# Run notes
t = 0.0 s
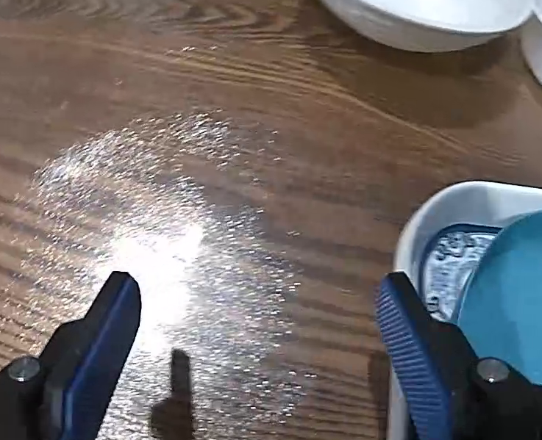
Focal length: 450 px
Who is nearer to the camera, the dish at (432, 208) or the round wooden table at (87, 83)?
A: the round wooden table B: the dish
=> B
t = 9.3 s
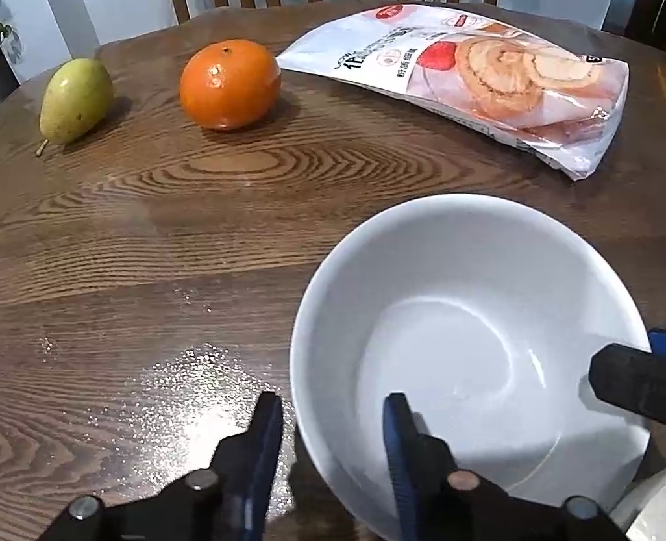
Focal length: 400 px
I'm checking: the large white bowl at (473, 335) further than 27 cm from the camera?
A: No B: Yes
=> A
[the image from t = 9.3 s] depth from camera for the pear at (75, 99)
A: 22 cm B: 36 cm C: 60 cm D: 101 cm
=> A
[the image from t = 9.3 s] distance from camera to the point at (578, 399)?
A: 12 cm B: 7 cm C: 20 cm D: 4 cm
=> A
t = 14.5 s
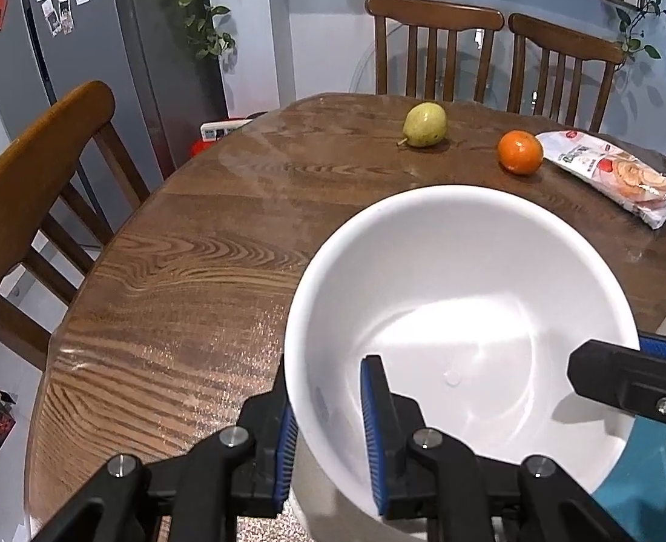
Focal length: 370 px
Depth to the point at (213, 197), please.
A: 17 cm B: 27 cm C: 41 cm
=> C
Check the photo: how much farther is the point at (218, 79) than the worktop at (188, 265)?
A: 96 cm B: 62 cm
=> A
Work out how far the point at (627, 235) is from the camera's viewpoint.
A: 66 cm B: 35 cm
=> B
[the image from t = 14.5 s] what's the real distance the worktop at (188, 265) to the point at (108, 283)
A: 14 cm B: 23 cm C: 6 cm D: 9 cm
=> D
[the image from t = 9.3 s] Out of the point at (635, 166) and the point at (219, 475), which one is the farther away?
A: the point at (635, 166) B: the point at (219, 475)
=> A
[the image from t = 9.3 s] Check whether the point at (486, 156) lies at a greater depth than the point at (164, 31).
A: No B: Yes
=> A
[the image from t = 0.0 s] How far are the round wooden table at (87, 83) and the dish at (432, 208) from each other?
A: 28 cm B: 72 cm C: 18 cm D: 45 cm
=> C
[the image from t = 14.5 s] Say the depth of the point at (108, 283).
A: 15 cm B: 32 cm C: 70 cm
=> B
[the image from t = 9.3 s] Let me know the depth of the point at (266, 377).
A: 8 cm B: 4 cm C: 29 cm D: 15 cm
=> D
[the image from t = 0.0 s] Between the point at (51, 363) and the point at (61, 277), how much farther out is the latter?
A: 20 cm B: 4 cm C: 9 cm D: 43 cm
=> C
